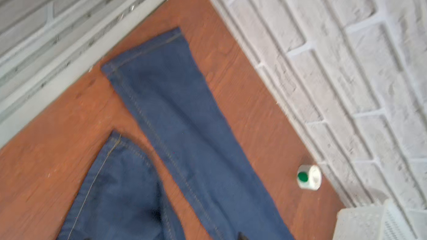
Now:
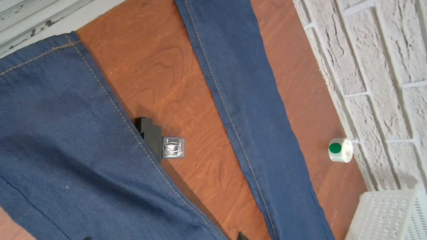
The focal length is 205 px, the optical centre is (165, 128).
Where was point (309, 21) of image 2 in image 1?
[259, 61]
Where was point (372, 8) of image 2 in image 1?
[311, 50]
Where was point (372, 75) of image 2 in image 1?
[325, 106]
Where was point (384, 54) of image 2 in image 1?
[331, 89]
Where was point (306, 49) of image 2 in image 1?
[260, 87]
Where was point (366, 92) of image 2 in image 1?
[323, 120]
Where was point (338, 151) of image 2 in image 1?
[306, 180]
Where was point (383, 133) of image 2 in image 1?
[346, 155]
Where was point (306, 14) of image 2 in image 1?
[254, 56]
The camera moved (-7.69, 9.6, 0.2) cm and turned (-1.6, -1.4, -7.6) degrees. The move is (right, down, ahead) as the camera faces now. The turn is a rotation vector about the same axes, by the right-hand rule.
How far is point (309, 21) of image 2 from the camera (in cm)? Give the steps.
Match in image 1: (259, 61)
Lens distortion: small, but non-square pixels can throw off triangulation
Depth by eye ~ 44.7 cm
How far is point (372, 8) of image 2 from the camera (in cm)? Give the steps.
Match in image 1: (311, 50)
Lens distortion: small, but non-square pixels can throw off triangulation
Depth by eye ~ 37.1 cm
